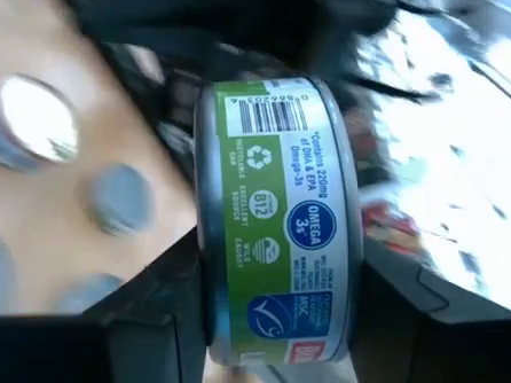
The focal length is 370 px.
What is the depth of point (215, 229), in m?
0.078
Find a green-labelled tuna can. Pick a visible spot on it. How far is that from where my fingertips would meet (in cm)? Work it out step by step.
Where the fingertips would meet: at (261, 239), depth: about 10.9 cm
Green-labelled tuna can: at (277, 218), depth: about 7.8 cm
Forward = object depth - fingertip depth = 7.8 - 10.9 = -3.1 cm
Right of the fingertips: about 0.0 cm
Down from the fingertips: about -1.0 cm
Straight-line distance = sqrt(forward^2 + right^2 + down^2) = sqrt((-3.1)^2 + 0.0^2 + (-1.0)^2) = 3.3 cm
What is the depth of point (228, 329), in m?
0.081
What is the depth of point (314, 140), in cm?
8.4
